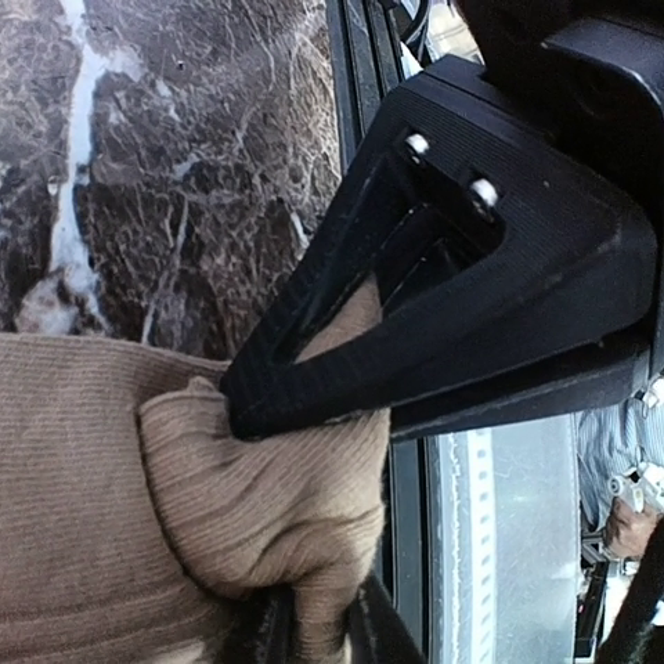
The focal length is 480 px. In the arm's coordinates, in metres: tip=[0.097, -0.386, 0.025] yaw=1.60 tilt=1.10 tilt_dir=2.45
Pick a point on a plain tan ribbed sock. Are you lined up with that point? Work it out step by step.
Plain tan ribbed sock: at (74, 512)
Where the gripper would land, going straight down: (268, 578)
Offset right in the image ≈ -0.051 m
Offset up in the image ≈ 0.016 m
Image right, in the arm's axes = (cos(yaw), sin(yaw)) = (cos(1.60), sin(1.60)) = (-0.029, 1.000)
Image up, in the arm's axes = (-sin(yaw), cos(yaw)) = (-1.000, -0.029)
Move = offset right · image right + offset up · image up = -0.051 · (-0.029, 1.000) + 0.016 · (-1.000, -0.029) = (-0.015, -0.051) m
Target = tip + move = (0.097, -0.386) + (-0.015, -0.051) = (0.082, -0.437) m
Distance to move = √((-0.015)² + (-0.051)²) = 0.053 m
Lined up (within 0.02 m)? 0.053 ≥ 0.02, so no
